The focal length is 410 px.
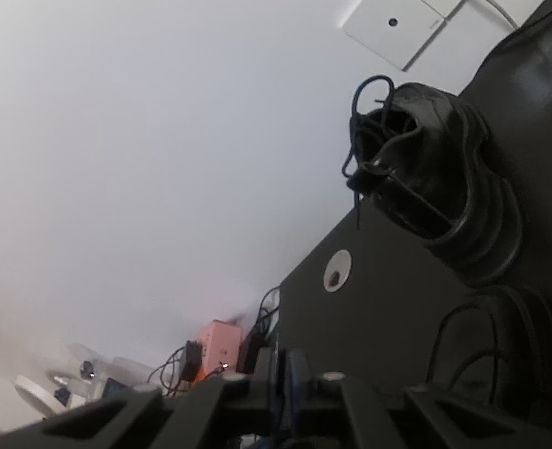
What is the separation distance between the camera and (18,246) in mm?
679

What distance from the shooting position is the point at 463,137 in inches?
13.07

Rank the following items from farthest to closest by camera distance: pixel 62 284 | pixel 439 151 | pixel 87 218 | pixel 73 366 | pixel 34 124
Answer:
1. pixel 73 366
2. pixel 62 284
3. pixel 87 218
4. pixel 34 124
5. pixel 439 151

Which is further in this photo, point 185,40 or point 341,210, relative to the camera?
point 341,210

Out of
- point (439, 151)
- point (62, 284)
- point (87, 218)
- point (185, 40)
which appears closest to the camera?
point (439, 151)

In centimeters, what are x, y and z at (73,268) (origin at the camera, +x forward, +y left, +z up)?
(71.3, 39.1, -7.8)

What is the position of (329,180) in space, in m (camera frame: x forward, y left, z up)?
(0.551, -0.072, 0.061)

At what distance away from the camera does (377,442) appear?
0.061 meters

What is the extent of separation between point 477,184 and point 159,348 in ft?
2.635

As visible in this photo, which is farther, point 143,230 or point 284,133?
point 143,230

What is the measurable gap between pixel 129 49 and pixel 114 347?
0.721 metres

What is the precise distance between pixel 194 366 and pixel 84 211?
335mm

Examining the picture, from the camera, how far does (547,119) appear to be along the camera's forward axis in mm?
294

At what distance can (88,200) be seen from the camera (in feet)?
1.971

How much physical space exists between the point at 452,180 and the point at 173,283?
1.864ft

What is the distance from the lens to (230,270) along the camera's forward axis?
0.690 m

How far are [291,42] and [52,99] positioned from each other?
1.077 ft

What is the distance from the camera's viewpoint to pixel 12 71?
448 mm

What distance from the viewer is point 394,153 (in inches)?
10.53

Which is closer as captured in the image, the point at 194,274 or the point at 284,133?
the point at 284,133

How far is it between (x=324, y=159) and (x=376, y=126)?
0.688 feet

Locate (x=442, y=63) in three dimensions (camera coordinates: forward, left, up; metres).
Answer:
(0.422, -0.193, 0.192)

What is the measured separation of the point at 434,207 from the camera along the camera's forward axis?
0.886ft
